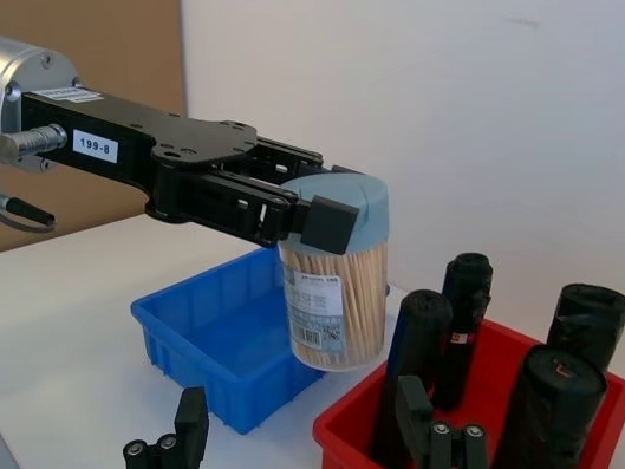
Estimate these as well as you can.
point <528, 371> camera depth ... 28.0 centimeters
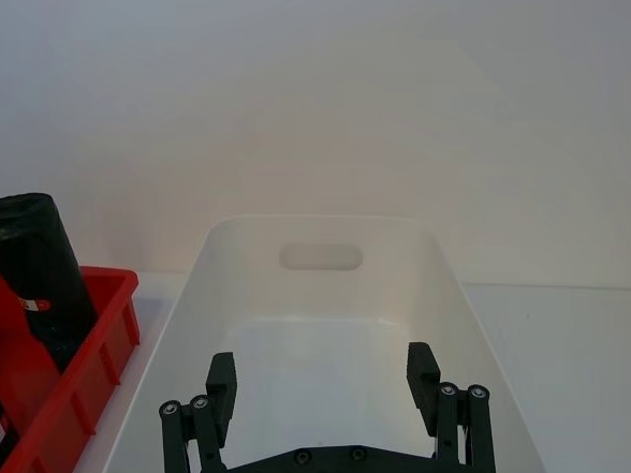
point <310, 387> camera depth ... 35.5 centimeters
